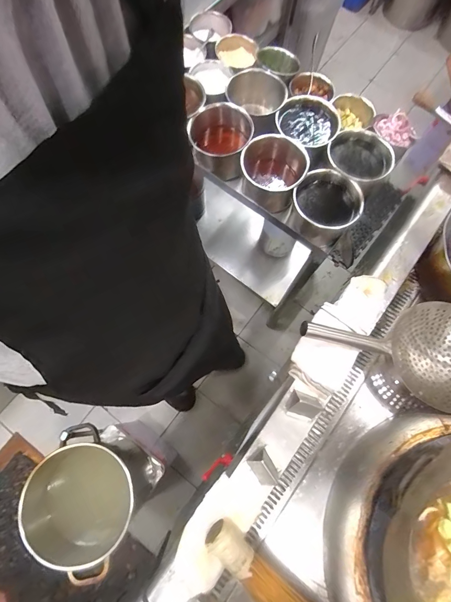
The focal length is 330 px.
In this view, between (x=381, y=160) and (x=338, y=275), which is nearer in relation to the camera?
(x=381, y=160)

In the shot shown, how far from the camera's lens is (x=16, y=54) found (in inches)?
5.53

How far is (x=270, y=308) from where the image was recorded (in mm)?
1528

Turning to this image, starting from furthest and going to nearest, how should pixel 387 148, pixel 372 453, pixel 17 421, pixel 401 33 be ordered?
pixel 401 33 > pixel 17 421 > pixel 387 148 > pixel 372 453

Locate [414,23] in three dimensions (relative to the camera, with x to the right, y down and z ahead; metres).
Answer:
(1.180, -1.728, 2.037)

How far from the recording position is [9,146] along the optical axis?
15.6 cm

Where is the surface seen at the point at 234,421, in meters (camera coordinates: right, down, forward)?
(0.036, 0.504, 1.364)

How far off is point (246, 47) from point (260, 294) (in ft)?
2.660

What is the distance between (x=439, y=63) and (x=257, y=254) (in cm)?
169.0

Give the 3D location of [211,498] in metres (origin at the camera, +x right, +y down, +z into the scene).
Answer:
(-0.028, 0.378, 0.627)

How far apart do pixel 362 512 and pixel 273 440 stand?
0.624 ft

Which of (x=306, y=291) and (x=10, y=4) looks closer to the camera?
(x=10, y=4)

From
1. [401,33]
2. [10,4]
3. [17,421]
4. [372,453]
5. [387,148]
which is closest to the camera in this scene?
[10,4]

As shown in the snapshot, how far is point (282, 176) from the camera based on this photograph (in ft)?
2.768

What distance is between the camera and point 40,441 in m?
1.335

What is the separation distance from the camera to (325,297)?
1.559m

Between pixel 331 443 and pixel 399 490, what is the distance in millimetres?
232

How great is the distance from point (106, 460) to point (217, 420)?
1.726 feet

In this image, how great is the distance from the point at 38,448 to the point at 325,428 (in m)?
1.204

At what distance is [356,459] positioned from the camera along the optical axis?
2.153 ft

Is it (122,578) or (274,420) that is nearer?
(274,420)

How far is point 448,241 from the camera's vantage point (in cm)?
67.9

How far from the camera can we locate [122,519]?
89.6cm
